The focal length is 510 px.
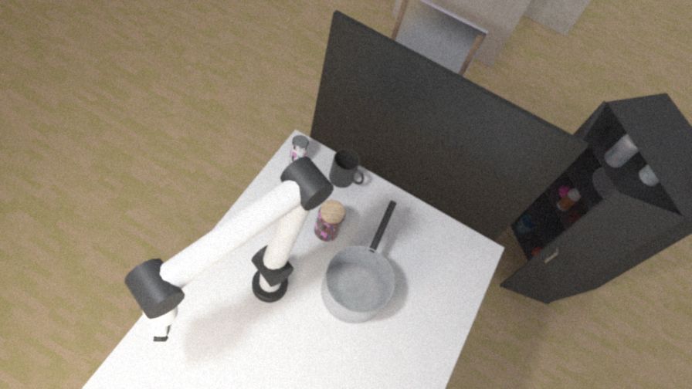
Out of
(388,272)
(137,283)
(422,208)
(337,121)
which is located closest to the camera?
(137,283)

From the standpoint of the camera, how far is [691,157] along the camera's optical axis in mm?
1971

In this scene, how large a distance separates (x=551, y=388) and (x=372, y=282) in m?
1.371

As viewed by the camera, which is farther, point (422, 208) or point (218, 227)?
point (422, 208)

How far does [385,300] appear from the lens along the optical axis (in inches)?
58.40

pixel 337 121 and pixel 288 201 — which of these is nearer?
pixel 288 201

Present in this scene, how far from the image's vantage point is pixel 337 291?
152.7cm

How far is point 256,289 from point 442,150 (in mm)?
781

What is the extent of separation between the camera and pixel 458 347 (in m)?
1.509

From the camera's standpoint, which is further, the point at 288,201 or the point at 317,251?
the point at 317,251

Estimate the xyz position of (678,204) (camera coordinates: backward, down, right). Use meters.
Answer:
(-1.840, 0.035, 1.193)

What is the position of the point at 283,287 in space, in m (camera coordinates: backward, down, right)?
(-1.471, 0.267, -0.181)

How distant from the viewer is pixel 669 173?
1.909 metres

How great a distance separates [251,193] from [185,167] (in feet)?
3.732

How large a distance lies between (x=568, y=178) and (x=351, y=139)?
1245mm

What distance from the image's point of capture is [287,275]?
1379 mm

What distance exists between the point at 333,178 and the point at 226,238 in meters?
0.728

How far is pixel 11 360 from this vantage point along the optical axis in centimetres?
206.6

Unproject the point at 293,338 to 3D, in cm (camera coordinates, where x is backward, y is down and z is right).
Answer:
(-143.9, 40.4, -14.8)

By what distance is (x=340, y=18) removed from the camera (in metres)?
1.555

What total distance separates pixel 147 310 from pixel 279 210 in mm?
309

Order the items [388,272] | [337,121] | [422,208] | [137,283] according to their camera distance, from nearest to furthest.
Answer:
[137,283] < [388,272] < [422,208] < [337,121]

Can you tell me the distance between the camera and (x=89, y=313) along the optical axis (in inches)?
86.92
